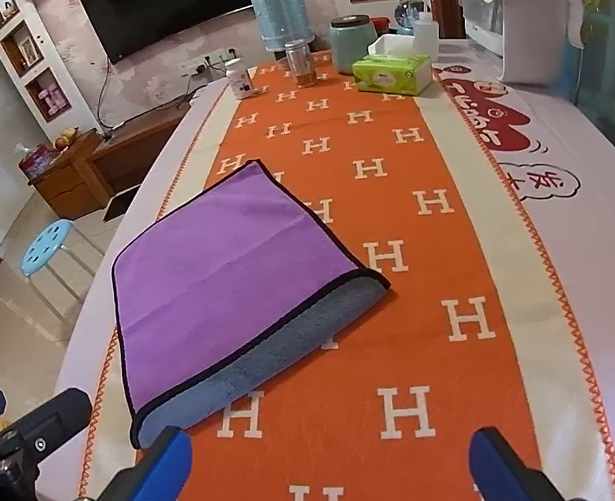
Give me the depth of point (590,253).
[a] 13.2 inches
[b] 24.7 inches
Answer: [a]
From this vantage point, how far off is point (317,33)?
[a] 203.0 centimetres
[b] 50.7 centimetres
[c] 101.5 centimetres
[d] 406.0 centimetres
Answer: [a]
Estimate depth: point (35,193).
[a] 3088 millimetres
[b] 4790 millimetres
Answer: [a]
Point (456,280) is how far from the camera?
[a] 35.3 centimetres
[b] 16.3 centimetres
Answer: [a]
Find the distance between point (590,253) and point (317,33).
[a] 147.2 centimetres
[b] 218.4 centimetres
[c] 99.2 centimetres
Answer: [b]
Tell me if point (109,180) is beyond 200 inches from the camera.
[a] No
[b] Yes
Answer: [a]
